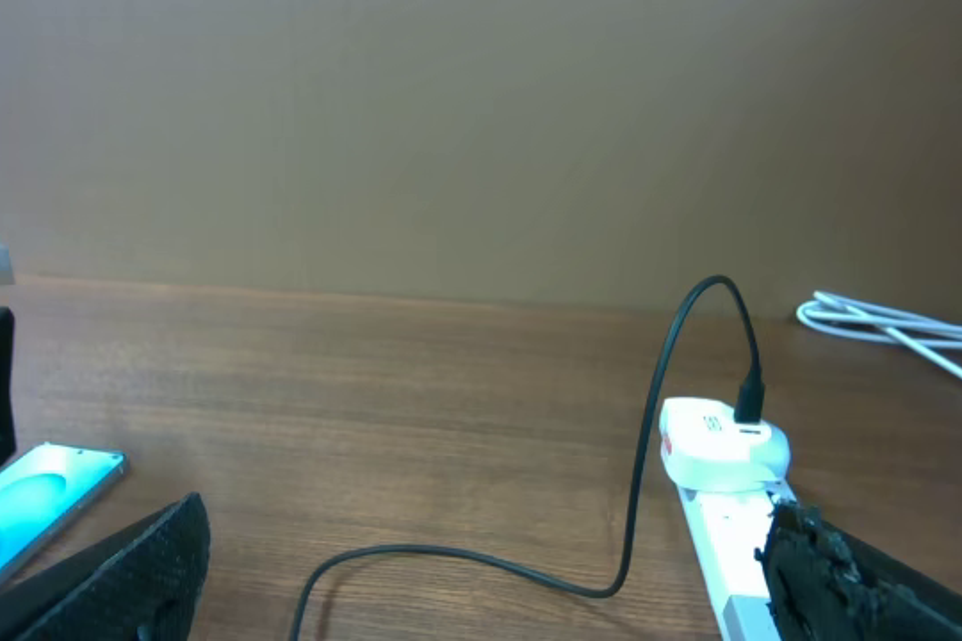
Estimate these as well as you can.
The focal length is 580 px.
remaining stroke from the fingertips to the phone at [0, 524] (inches):
6.6
the phone at [0, 524] side relative to gripper (left/right):
left
